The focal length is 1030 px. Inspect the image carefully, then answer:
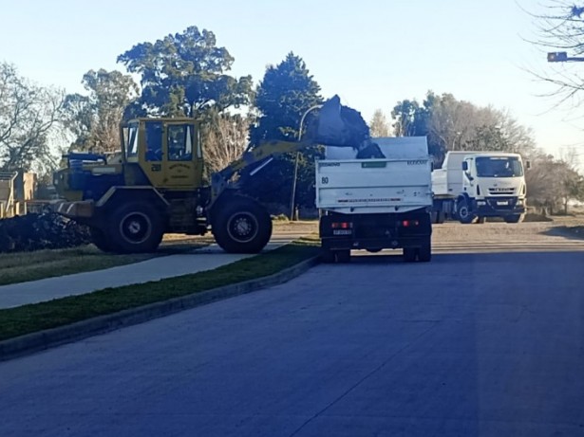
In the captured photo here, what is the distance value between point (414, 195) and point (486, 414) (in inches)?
636

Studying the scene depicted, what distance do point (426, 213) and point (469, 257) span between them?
256 centimetres

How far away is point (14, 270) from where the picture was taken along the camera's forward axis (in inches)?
853

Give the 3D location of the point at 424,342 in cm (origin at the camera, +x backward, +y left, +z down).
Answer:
(-1195, -156, 146)

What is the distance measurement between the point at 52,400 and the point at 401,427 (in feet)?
10.6

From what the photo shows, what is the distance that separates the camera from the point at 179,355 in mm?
11447

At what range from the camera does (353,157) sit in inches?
1026

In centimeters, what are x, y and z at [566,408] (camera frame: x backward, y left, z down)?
(-833, -225, 156)

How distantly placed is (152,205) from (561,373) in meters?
18.4

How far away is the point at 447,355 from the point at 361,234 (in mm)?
13306

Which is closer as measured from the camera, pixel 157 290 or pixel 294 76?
pixel 157 290

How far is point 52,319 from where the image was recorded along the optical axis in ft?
43.7

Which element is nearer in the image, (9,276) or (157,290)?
(157,290)

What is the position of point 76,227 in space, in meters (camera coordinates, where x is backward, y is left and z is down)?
(-32.35, 6.73, 0.27)

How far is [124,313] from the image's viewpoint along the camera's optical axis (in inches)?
565

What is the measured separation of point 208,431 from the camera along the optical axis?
7690 mm

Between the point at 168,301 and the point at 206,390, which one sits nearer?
the point at 206,390

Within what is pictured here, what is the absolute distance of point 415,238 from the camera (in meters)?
24.1

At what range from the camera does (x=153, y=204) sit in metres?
27.1

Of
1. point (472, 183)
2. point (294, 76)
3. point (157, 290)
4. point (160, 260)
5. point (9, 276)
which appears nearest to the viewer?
point (157, 290)

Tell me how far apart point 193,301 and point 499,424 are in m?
9.28

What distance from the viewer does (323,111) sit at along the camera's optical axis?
26535 mm

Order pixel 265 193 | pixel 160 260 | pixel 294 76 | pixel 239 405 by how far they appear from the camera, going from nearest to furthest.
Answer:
pixel 239 405 < pixel 160 260 < pixel 265 193 < pixel 294 76
